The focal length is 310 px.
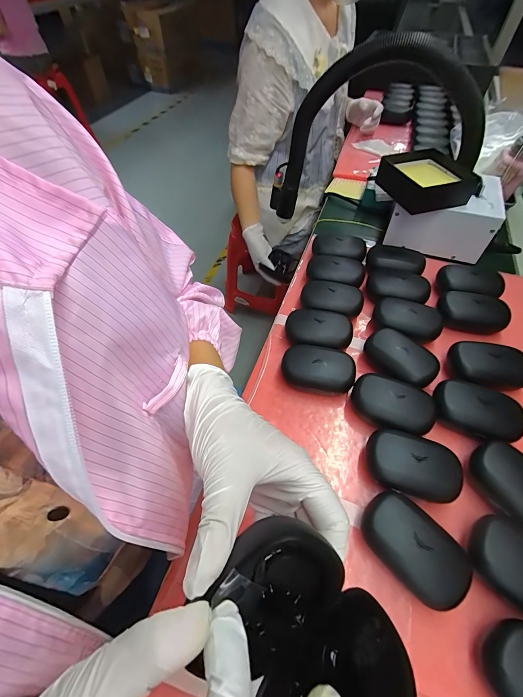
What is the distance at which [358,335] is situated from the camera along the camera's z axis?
0.43 m

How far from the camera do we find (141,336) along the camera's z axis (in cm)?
19.0

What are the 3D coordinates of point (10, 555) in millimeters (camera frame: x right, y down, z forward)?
(-133, 110, 163)

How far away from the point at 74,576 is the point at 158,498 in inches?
2.59

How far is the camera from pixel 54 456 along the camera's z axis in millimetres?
138

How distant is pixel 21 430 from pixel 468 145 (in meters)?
0.60

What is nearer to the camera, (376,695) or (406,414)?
(376,695)

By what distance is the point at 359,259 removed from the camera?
48.8 cm

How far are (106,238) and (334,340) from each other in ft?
0.94

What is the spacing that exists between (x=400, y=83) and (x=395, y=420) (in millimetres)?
1162

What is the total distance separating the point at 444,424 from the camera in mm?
341

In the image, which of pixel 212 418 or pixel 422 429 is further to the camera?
pixel 422 429

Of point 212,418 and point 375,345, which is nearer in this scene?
point 212,418

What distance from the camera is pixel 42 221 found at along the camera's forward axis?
15.5 cm

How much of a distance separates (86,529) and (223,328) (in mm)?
199

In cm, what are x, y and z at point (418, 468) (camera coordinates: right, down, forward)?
(14.7, 11.1, 28.9)

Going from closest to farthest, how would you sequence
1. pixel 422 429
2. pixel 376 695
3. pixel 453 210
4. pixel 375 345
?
1. pixel 376 695
2. pixel 422 429
3. pixel 375 345
4. pixel 453 210

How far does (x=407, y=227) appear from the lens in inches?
20.06

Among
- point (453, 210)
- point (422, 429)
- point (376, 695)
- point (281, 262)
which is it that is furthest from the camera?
point (281, 262)

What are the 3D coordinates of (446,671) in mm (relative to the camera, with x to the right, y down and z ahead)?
(139, 243, 235)

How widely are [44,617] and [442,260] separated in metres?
0.63

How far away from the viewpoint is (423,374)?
0.36m

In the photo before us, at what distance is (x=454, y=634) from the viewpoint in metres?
0.25
